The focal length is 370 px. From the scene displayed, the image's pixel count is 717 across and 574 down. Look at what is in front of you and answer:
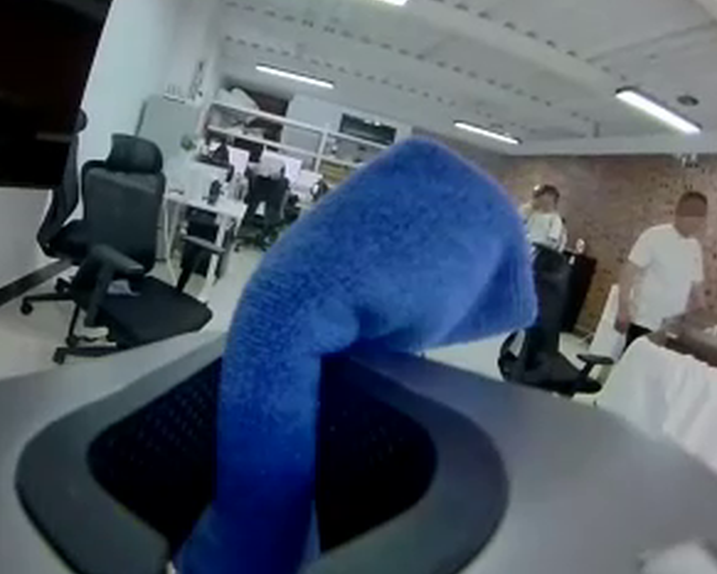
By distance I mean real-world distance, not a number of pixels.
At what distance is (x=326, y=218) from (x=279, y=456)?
63 millimetres

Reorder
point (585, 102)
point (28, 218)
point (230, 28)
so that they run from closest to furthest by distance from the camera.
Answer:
point (28, 218)
point (230, 28)
point (585, 102)

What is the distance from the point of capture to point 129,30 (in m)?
1.854

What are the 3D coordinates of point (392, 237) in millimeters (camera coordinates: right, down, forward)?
(8, -12, 92)

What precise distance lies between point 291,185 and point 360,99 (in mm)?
1333

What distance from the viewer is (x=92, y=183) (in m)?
1.279

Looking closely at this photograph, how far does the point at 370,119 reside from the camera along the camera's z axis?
4.165 metres

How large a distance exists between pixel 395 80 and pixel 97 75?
325.4 cm

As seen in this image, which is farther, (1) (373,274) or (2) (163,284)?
(2) (163,284)

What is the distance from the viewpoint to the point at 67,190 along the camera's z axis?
149.3 centimetres

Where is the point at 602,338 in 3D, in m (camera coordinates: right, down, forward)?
(2.577, 0.672, 3.953)

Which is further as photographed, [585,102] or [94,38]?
[585,102]

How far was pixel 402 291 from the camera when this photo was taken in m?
0.096

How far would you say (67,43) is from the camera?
1.788 ft

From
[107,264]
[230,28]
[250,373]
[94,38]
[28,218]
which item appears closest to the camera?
[250,373]

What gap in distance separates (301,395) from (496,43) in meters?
3.552

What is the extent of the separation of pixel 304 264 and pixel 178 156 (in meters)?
2.812

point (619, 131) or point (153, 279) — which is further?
point (619, 131)

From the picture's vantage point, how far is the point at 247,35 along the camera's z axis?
342.6 centimetres

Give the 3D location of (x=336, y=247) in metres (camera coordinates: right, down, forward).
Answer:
(-0.005, -0.009, 0.091)

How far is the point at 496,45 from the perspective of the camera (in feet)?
9.003

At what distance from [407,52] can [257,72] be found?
1.800 metres

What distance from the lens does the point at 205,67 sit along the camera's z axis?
3.255 metres
